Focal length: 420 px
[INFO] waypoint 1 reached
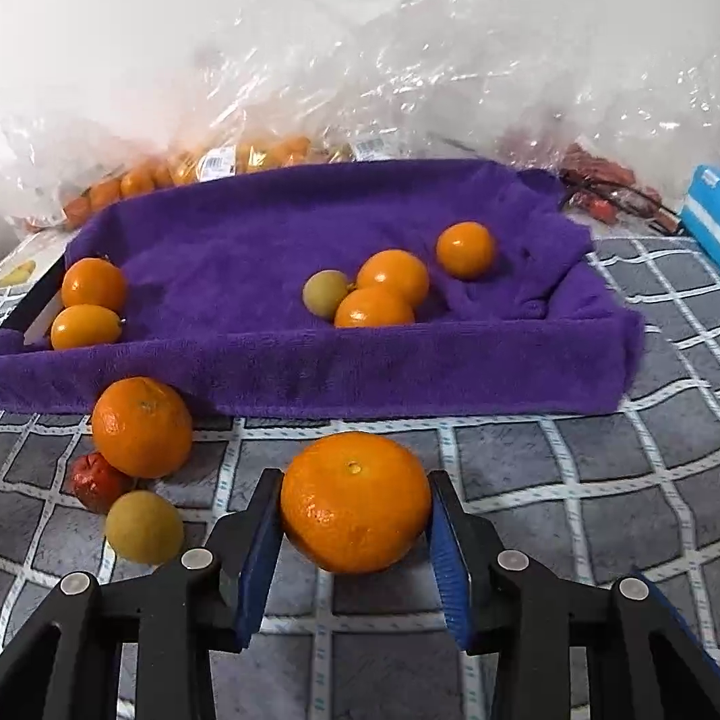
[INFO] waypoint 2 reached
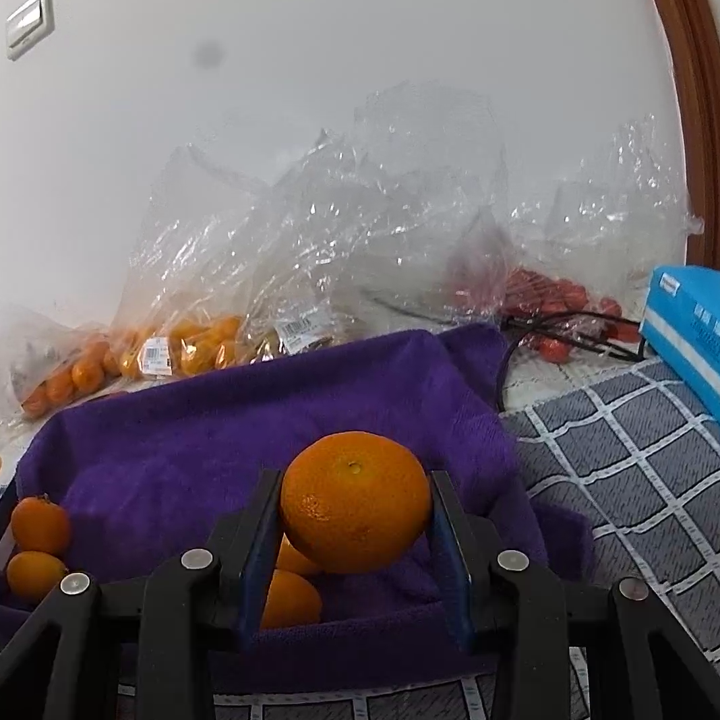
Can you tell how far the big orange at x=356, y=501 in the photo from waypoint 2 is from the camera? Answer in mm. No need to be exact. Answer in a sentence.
Seen from the camera, the big orange at x=356, y=501 in the photo from waypoint 2 lies at a depth of 98 millimeters.
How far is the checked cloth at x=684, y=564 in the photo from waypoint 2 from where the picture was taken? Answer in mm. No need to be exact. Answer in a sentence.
The distance from the camera to the checked cloth at x=684, y=564 in the photo from waypoint 2 is 124 millimeters.
